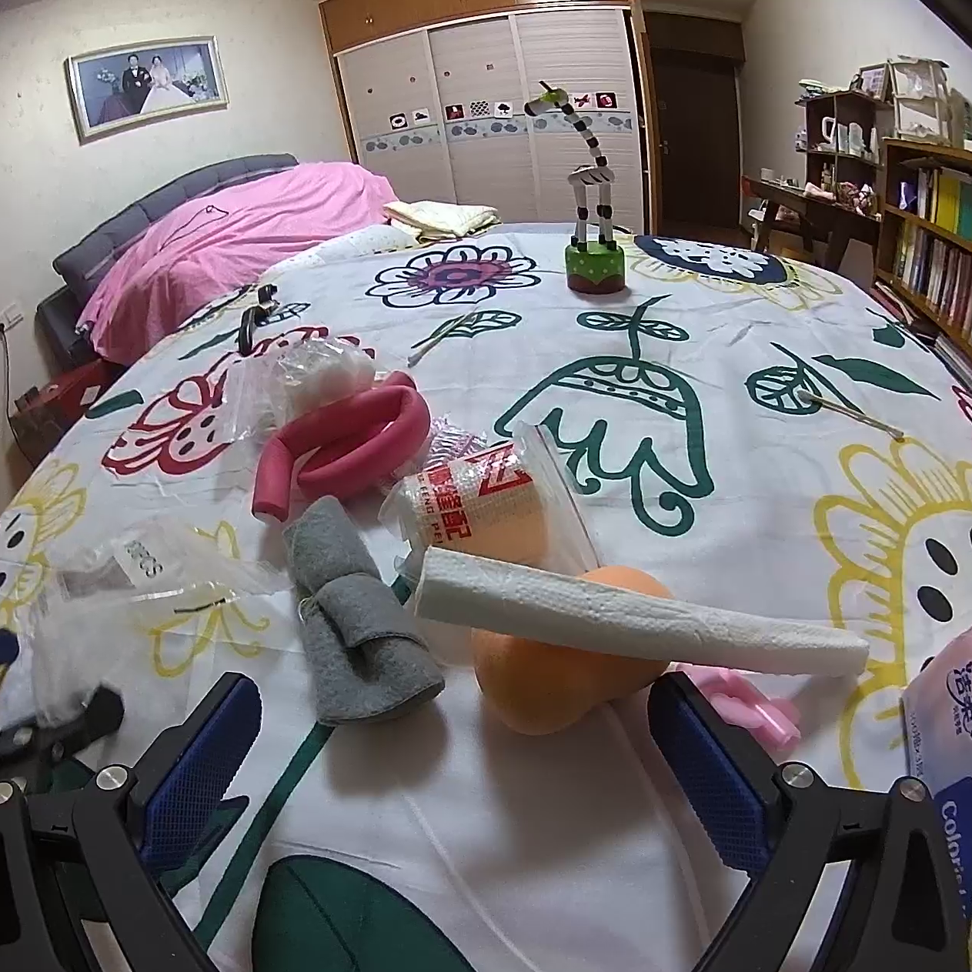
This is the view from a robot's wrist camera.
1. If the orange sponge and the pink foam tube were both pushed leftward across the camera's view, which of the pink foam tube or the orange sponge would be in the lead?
The pink foam tube.
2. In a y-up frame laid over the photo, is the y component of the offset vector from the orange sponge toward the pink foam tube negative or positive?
Positive.
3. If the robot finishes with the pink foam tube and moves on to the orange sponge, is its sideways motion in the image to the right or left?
Right.
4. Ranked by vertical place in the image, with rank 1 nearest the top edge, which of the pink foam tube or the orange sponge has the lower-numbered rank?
The pink foam tube.
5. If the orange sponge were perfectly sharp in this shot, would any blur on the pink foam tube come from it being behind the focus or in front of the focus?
Behind the focus.
